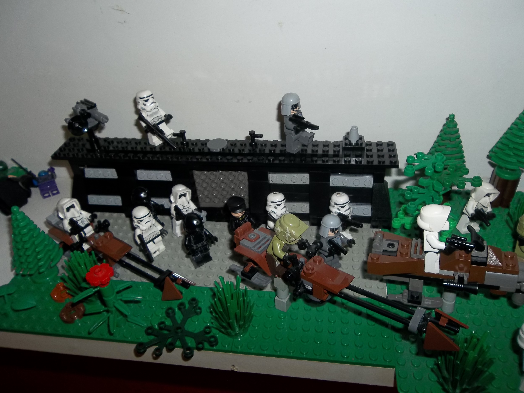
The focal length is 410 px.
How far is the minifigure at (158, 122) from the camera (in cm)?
32.4
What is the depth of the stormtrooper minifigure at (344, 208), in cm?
30.7
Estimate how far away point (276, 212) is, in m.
0.30
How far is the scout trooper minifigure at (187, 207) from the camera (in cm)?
33.0
